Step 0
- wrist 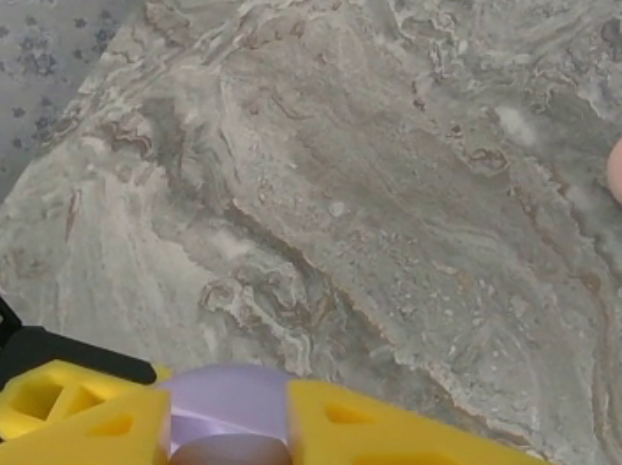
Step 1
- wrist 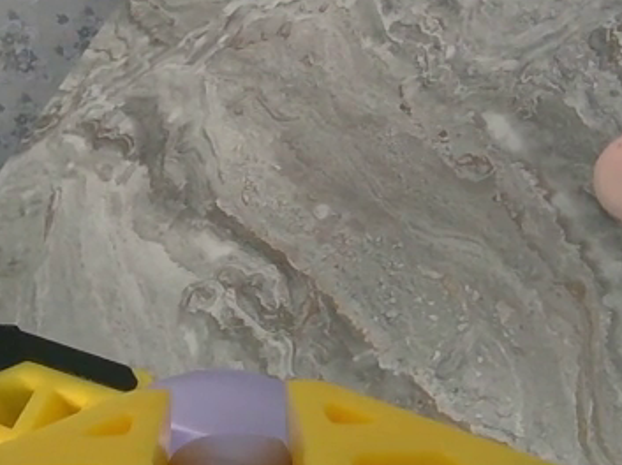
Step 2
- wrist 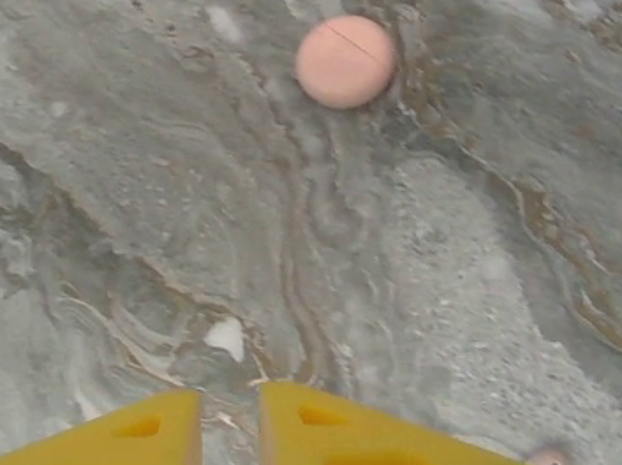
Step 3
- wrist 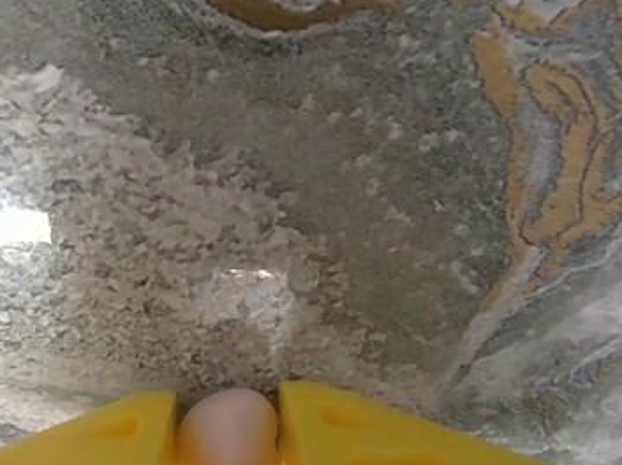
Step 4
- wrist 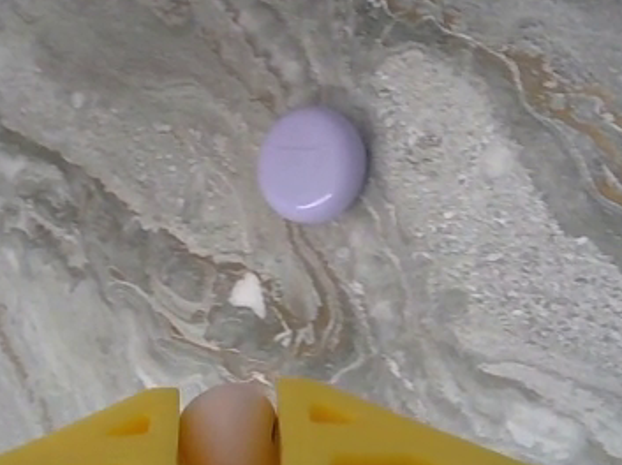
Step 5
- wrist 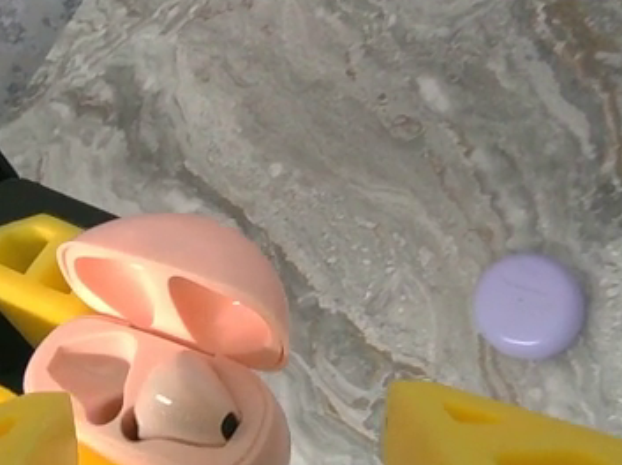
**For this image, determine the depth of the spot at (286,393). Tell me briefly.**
Approximately 15.5 inches.

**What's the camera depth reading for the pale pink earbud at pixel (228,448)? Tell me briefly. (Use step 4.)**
Maybe 3.2 inches.

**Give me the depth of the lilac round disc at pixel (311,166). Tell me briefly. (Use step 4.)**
Estimated at 11.1 inches.

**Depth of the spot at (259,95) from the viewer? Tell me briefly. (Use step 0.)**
Approximately 20.2 inches.

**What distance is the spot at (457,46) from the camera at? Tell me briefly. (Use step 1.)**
I'd estimate 17.0 inches.

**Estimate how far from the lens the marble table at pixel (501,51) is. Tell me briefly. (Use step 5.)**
Somewhere near 16.2 inches.

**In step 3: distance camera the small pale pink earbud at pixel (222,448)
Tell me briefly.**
Maybe 3.3 inches.

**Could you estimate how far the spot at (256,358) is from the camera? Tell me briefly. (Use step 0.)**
Roughly 16.6 inches.

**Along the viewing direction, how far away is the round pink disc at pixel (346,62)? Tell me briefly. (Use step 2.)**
Roughly 13.4 inches.

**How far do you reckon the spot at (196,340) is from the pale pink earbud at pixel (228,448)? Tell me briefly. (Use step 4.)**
My estimate is 10.3 inches.

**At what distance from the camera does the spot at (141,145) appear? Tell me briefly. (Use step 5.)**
Maybe 21.5 inches.

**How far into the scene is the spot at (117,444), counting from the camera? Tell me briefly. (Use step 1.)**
About 2.9 inches from the camera.

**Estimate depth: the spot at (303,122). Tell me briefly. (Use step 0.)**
18.9 inches or so.

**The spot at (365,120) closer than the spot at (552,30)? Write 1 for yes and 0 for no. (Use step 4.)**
0

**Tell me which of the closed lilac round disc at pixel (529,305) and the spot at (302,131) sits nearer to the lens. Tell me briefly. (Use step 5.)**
I'd say the closed lilac round disc at pixel (529,305).

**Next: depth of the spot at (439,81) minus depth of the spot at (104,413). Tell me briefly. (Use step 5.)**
by 12.2 inches

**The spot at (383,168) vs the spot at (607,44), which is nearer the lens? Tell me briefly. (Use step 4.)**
The spot at (607,44) is closer to the camera.

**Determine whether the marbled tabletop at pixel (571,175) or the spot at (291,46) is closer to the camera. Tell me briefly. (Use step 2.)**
The marbled tabletop at pixel (571,175) is nearer.

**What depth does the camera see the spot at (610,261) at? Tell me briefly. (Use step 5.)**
Its depth is about 13.6 inches.

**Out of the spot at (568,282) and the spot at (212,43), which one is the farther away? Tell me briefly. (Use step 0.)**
The spot at (212,43) is more distant.

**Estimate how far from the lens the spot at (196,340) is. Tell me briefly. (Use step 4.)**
The spot at (196,340) sits about 13.3 inches away.

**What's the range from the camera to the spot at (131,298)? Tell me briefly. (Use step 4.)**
14.5 inches or so.

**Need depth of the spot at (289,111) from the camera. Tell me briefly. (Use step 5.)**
The camera is 18.9 inches from the spot at (289,111).

